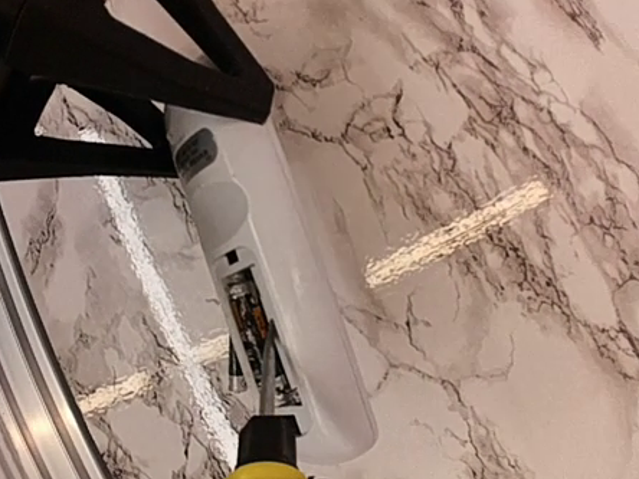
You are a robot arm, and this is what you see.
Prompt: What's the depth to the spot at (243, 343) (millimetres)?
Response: 151 mm

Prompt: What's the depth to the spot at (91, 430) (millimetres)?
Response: 259 mm

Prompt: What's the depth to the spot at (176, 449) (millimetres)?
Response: 256 mm

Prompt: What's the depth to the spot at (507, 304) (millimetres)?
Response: 252 mm

